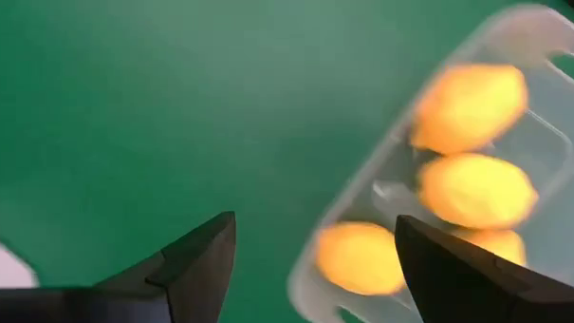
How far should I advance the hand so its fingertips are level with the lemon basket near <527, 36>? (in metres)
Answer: About 0.130 metres, forward only.
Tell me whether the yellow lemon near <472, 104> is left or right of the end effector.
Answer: From what I can see, right.
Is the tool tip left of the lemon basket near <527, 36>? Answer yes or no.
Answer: Yes.
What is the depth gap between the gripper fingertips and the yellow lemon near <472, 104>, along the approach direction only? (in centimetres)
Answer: Around 7.5 centimetres to go.
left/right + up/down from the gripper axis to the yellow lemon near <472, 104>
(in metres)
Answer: It's 0.089 metres to the right and 0.031 metres up in the gripper's frame.
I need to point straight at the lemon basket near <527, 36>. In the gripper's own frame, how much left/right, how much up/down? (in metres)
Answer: The alignment correction needed for the lemon basket near <527, 36> in the end effector's frame is 0.149 metres to the right and 0.069 metres up.
